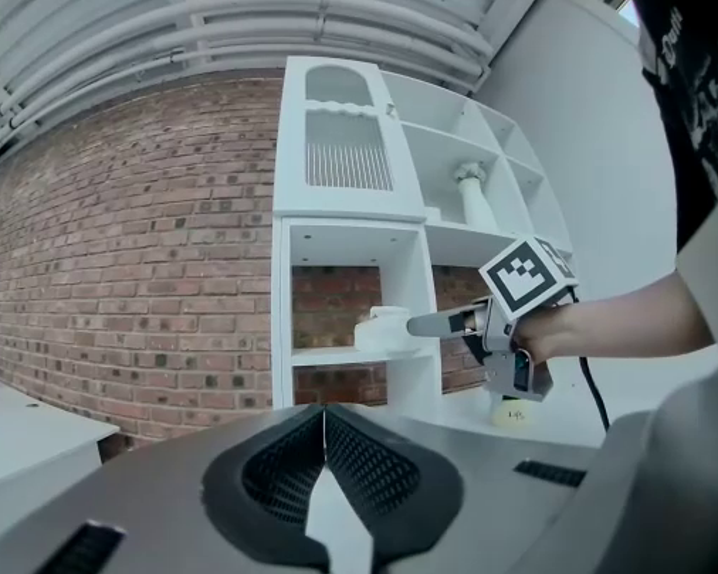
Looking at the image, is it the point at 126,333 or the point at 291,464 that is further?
the point at 126,333

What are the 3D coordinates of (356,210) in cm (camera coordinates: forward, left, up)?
(38.8, 0.2, 14.1)

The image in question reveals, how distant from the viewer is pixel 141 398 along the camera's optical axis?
1.331 feet

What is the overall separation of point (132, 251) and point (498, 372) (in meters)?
0.992

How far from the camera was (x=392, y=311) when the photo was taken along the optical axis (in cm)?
37.0

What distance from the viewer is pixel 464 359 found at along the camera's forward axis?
76.3 cm

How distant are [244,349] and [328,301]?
0.293 metres

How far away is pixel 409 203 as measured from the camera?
0.423m

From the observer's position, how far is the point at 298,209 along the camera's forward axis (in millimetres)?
358

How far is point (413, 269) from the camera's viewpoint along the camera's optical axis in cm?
45.1

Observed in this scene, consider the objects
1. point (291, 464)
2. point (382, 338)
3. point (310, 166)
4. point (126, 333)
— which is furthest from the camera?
point (126, 333)

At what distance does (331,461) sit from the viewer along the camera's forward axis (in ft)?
0.292

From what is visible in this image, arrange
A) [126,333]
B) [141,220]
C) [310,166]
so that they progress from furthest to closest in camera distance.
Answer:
[141,220], [126,333], [310,166]

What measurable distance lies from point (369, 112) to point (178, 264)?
713 millimetres

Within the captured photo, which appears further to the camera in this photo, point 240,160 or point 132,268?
point 240,160

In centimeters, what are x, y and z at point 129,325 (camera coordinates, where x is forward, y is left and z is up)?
(44.4, 72.1, -11.4)

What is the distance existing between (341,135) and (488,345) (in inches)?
19.48

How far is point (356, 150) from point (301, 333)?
502mm

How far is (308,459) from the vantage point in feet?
0.266

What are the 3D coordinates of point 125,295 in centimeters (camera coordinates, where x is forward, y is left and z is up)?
(45.7, 75.7, -1.6)

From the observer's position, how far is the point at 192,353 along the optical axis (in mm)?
497

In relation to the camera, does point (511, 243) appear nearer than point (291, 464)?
No

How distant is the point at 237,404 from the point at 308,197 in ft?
1.924
